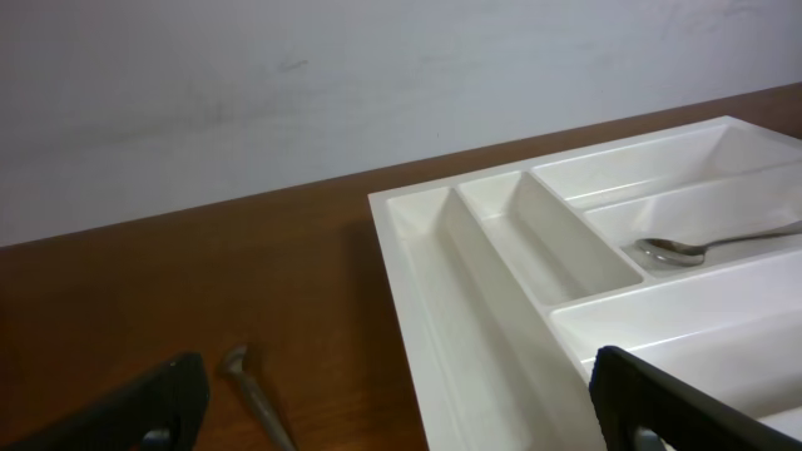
> would 3 in of forward travel leave the gripper short of the utensil located at 232,368
(Y/N)
Y
> In order to align with the utensil located at 232,368, should the arm translate left or right? Reply in plain English.
My answer: left.
> Along the gripper's pointing direction, how far is the fingertip plane from the spoon located at 681,254 in inches? Round it. Reply in plain English.
9 in ahead.
